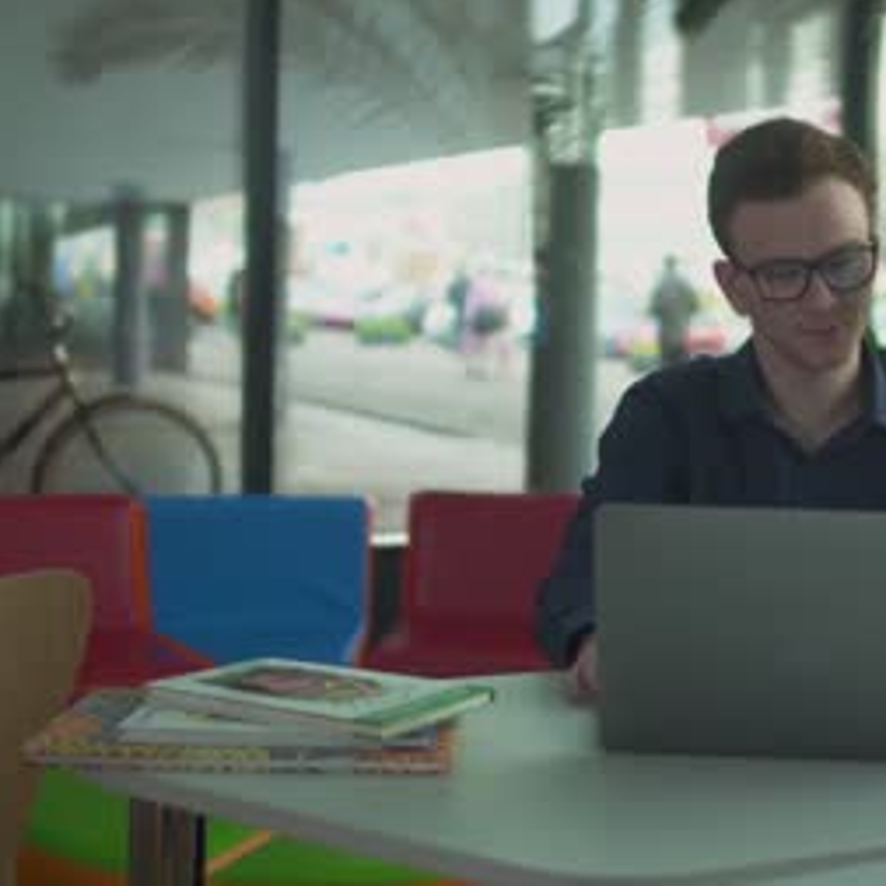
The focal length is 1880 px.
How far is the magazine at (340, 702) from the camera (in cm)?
190.6
